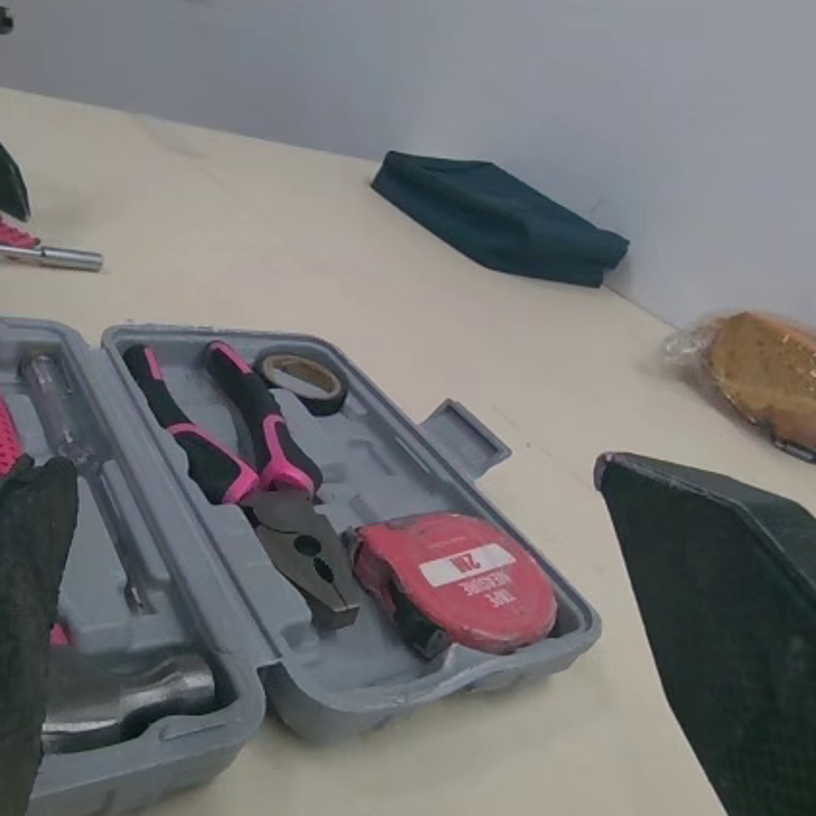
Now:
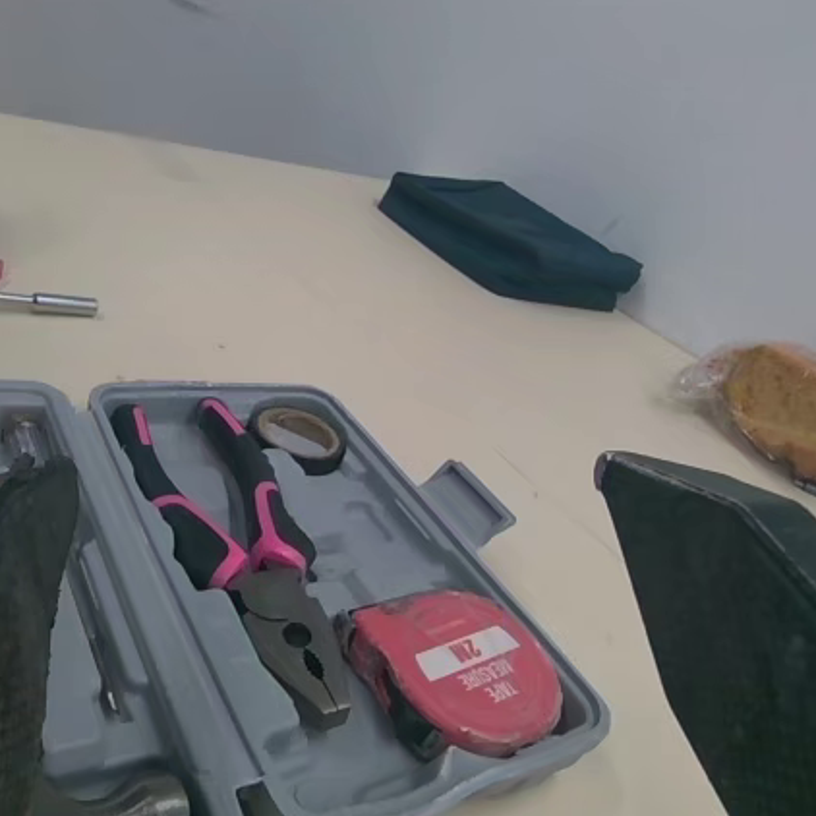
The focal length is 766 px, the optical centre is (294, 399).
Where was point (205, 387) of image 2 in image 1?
[212, 333]
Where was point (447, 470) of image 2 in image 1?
[445, 409]
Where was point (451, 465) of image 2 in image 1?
[449, 404]
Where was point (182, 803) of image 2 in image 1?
[207, 677]
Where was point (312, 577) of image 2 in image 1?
[318, 501]
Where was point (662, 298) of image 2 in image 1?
[648, 274]
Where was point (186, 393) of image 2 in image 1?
[194, 337]
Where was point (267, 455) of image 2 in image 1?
[273, 394]
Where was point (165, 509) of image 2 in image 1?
[178, 435]
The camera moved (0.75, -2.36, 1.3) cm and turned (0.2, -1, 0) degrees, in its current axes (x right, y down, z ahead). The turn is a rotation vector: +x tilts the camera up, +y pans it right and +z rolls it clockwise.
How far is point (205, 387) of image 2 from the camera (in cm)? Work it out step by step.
Match in image 1: (212, 333)
Lens distortion: small
Without the rotation = (212, 333) rotated by (-0.2, 1, 0) degrees = (226, 336)
Disparity in y = 336 - 387 = -51 px
Pixels from centre = 336 - 399 = -63 px
Depth = (focal length × move down - pixels from centre × move ahead) / disparity = (766 × (-2.36) - (-63) × 1.3) / (-51) = (-1807.76 - (-81.9)) / (-51) = -1725.86 / (-51) = 33.8 cm
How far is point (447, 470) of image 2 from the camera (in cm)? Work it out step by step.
Match in image 1: (445, 409)
Lens distortion: small
Without the rotation = (445, 409) rotated by (-0.2, 1, 0) degrees = (459, 412)
Disparity in y = 412 - 470 = -58 px
Pixels from centre = 412 - 399 = 13 px
Depth = (focal length × move down - pixels from centre × move ahead) / disparity = (766 × (-2.36) - 13 × 1.3) / (-58) = (-1807.76 - 16.9) / (-58) = -1824.66 / (-58) = 31.5 cm
